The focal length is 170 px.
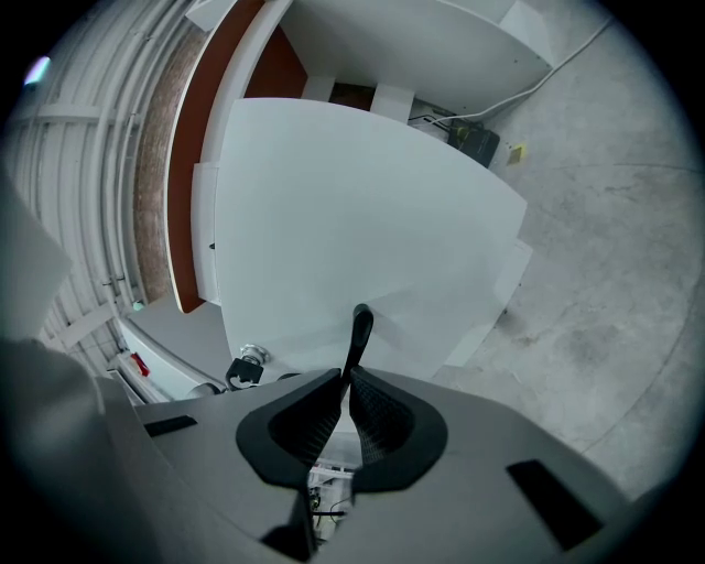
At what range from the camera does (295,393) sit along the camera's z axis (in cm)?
6.7

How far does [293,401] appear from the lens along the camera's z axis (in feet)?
0.199

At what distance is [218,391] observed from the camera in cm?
12.3

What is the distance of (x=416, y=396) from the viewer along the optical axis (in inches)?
2.53

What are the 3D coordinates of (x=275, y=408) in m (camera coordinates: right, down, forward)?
(-0.030, 0.050, 0.054)

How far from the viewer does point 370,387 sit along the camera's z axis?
78 mm

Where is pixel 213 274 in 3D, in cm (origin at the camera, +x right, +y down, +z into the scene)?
(-30.7, -2.2, 30.9)

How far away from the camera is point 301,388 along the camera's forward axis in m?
0.073

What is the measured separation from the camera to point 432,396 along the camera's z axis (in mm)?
63

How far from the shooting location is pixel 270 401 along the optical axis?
0.191ft

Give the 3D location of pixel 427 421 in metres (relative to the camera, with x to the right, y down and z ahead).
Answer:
(0.028, 0.050, 0.047)

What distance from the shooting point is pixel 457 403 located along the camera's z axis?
0.179ft
